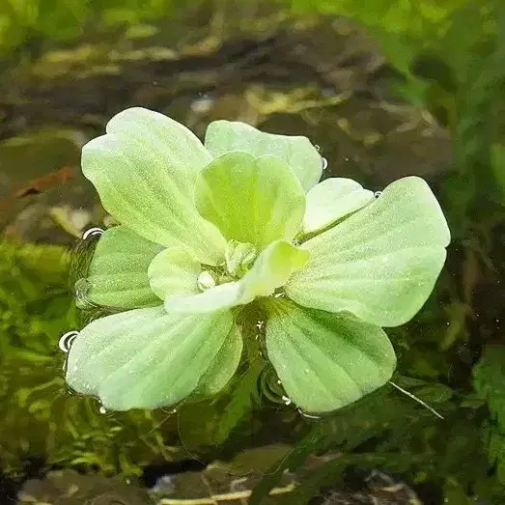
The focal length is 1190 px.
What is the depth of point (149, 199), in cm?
20.1
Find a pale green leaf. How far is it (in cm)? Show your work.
Location: (144, 356)
Opposite edges: (67, 376), (229, 331)
Size in pixels = sqrt((229 - 67)^2 + (376 - 331)^2) = 168 px
Actual size ≈ 2.7 cm
Depth = focal length * actual size / size in pixels = 1190 * 2.7 / 168 = 19.1 cm
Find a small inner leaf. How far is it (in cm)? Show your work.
Location: (249, 284)
Opposite edges: (167, 310), (308, 253)
Size in pixels = sqrt((308 - 167)^2 + (310 - 253)^2) = 152 px
Actual size ≈ 2.3 cm
Depth = focal length * actual size / size in pixels = 1190 * 2.3 / 152 = 18.0 cm
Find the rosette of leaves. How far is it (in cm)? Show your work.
Location: (240, 262)
Opposite edges: (93, 259), (437, 273)
Size in pixels = sqrt((437 - 93)^2 + (273 - 259)^2) = 344 px
Actual size ≈ 5.7 cm
Depth = focal length * actual size / size in pixels = 1190 * 5.7 / 344 = 19.7 cm
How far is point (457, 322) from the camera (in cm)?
23.4
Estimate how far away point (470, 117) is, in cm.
27.3
